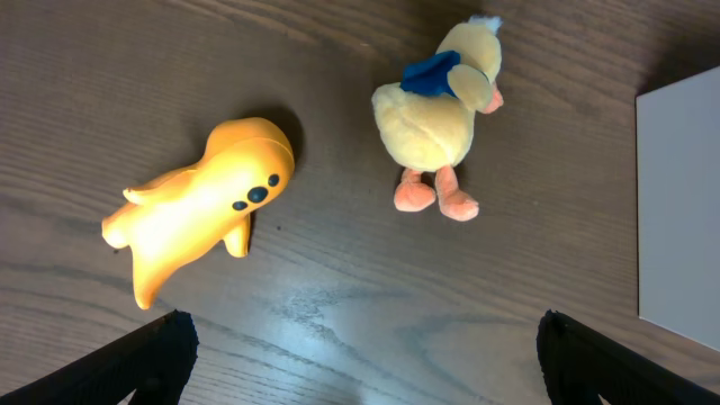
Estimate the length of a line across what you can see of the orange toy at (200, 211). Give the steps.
Actual size ≈ 12.8 cm
Edge pixels: (133, 258), (291, 150)
Size in pixels = √((291 - 133)² + (258 - 150)²) = 191 px
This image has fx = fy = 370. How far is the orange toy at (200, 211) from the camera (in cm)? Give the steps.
Distance from the camera = focal length · actual size / size in pixels = 370 · 12.8 / 191 = 24.8 cm
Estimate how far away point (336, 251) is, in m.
0.303
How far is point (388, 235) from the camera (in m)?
0.303
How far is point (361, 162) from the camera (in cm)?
30.1
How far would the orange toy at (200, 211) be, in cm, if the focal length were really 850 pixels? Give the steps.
Distance from the camera = focal length · actual size / size in pixels = 850 · 12.8 / 191 = 57.0 cm
